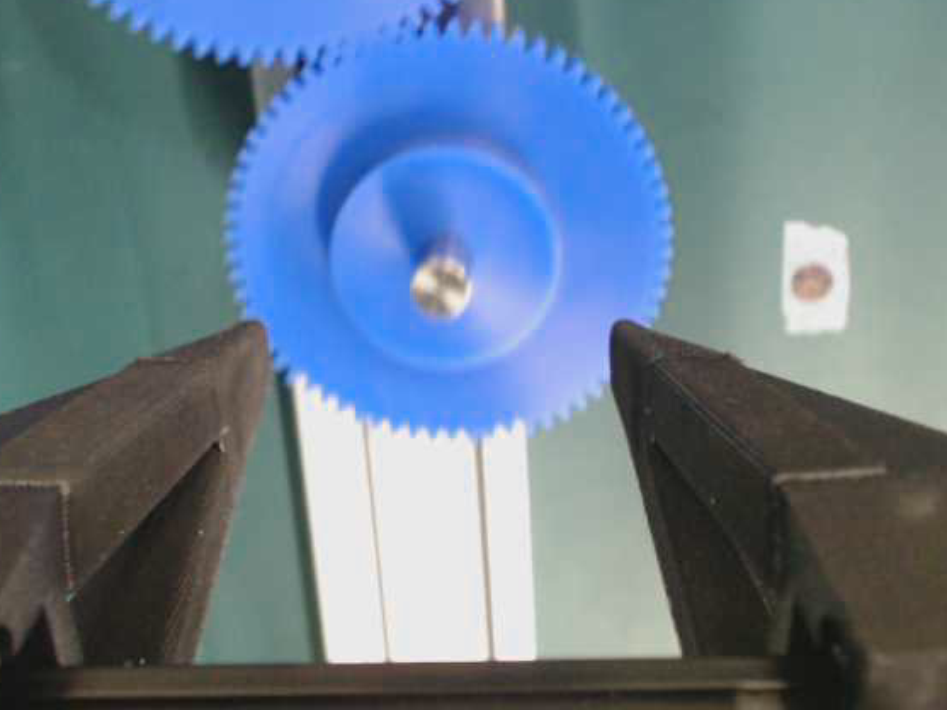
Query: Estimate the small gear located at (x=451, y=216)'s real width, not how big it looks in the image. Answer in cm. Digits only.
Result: 10.1
